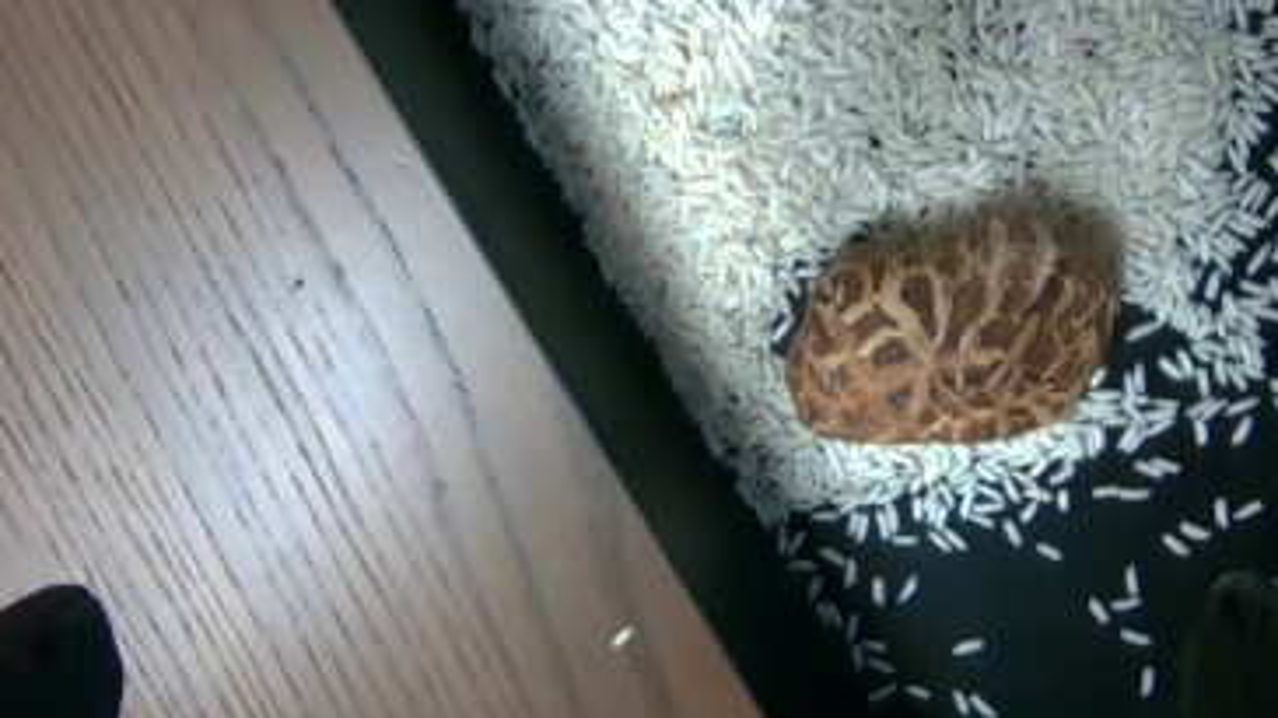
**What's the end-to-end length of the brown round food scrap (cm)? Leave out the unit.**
6

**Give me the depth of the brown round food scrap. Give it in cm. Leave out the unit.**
21

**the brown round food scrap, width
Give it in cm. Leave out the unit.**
4

